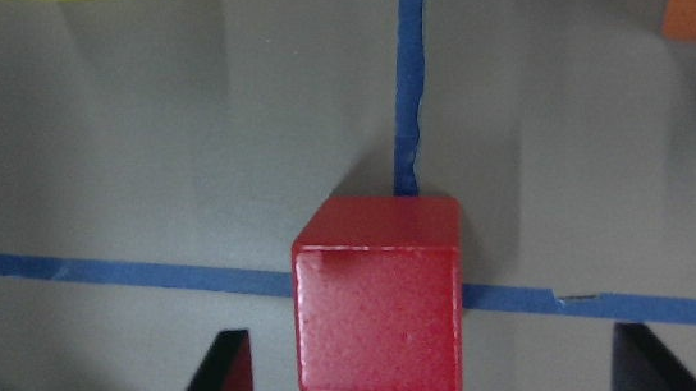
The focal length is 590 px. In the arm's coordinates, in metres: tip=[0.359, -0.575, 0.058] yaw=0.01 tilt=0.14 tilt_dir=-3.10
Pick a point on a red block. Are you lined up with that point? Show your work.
Red block: at (381, 294)
Spot straight below the gripper: (431, 323)
Error right in the picture ~ -0.014 m
Error up in the picture ~ 0.008 m
Picture right, in the arm's axes = (cos(yaw), sin(yaw)) = (cos(0.01), sin(0.01)) = (1.000, 0.010)
Picture up, in the arm's axes = (-sin(yaw), cos(yaw)) = (-0.010, 1.000)
Move = error right * picture right + error up * picture up = -0.014 * (1.000, 0.010) + 0.008 * (-0.010, 1.000) = (-0.014, 0.008) m
Goal = tip + move = (0.359, -0.575) + (-0.014, 0.008) = (0.345, -0.567) m
Length of the move = sqrt((-0.014)**2 + 0.008**2) = 0.016 m
Lined up (within 0.02 m)? 0.016 < 0.02, so yes
